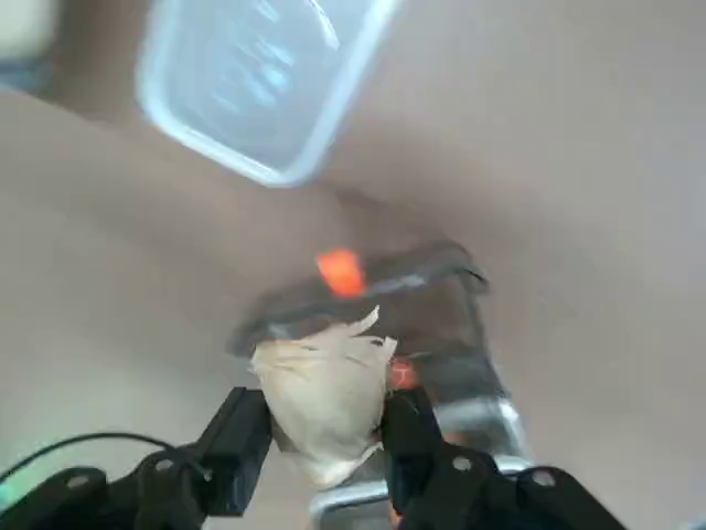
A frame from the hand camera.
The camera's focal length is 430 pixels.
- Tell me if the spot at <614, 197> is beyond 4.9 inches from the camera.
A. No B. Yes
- B. Yes
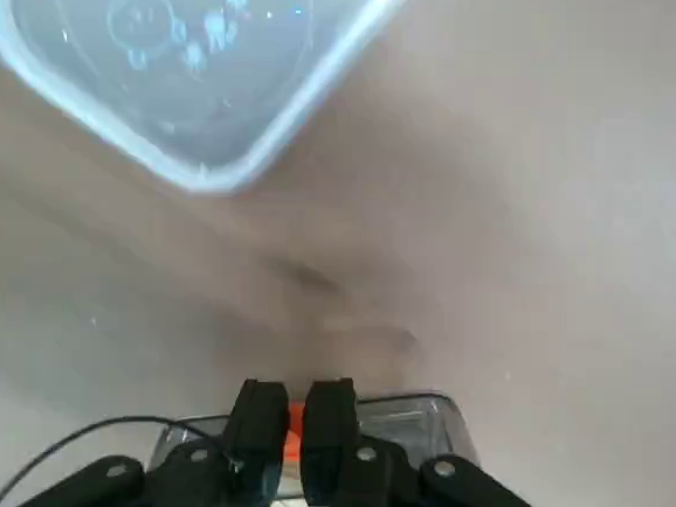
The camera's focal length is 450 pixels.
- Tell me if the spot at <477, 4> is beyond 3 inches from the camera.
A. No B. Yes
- B. Yes
